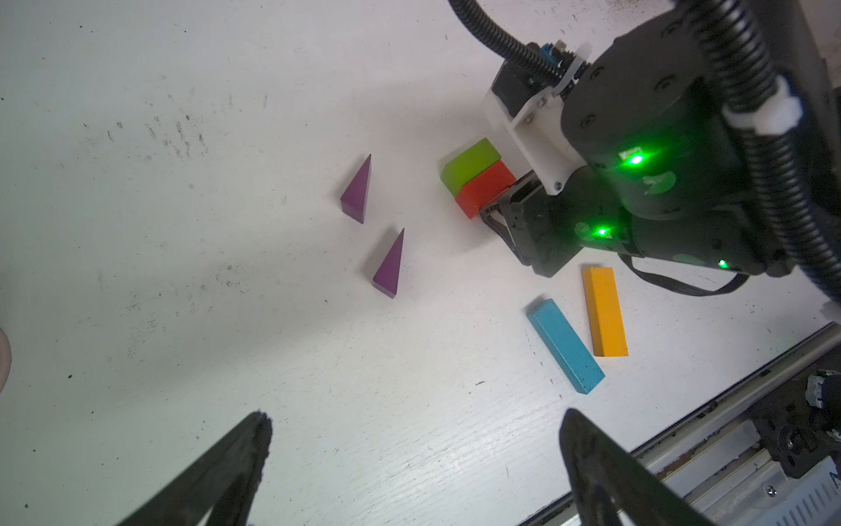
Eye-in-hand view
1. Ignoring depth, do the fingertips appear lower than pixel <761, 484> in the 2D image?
no
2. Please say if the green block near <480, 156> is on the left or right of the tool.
right
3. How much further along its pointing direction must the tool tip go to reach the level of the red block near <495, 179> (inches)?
10
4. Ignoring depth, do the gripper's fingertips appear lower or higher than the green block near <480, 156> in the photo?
lower
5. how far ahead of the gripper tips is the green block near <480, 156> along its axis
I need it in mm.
277
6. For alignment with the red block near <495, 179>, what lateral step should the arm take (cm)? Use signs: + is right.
9
